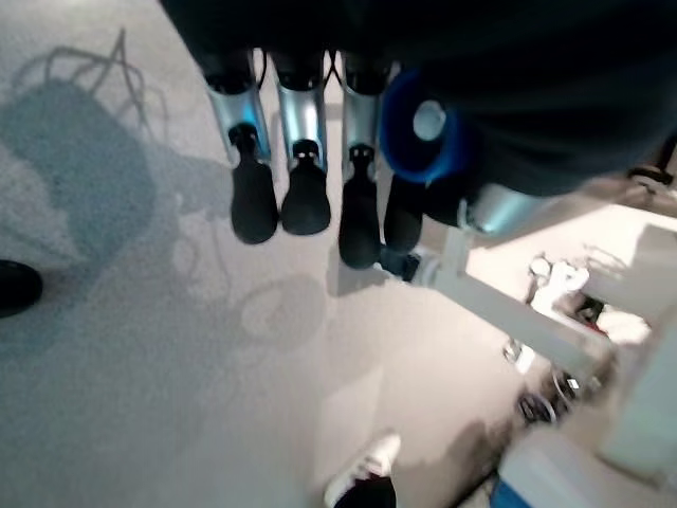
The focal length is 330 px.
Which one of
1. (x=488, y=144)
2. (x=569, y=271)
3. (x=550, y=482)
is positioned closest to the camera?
(x=488, y=144)

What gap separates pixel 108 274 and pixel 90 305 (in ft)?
0.160

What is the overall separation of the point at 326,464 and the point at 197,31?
3.528 ft

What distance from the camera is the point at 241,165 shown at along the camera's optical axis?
0.111 m

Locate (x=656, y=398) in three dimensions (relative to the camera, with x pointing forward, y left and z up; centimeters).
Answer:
(23.9, -22.9, -9.5)

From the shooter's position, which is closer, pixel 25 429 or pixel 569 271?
pixel 25 429

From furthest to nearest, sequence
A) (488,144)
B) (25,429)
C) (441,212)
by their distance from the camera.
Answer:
(25,429)
(441,212)
(488,144)

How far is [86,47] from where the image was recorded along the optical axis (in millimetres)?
341

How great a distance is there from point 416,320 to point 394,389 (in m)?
0.247

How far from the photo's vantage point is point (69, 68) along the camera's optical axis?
0.340 metres

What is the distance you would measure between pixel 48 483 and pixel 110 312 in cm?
30.9

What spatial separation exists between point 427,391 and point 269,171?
1.174 metres

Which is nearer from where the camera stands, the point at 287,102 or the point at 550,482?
the point at 287,102

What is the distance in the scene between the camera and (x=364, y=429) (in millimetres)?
1000

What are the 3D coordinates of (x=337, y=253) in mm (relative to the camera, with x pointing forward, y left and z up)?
(652, 12, 33)

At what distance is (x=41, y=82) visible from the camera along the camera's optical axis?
0.332 m

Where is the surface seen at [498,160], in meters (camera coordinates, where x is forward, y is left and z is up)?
(0.074, -0.035, 0.025)

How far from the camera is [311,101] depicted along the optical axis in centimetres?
11.2

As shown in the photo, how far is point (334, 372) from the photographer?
80.2 cm

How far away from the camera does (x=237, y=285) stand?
55.4 cm

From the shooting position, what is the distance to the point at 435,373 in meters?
1.130

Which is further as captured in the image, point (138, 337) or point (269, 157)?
point (138, 337)

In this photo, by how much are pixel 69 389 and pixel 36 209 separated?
0.262m
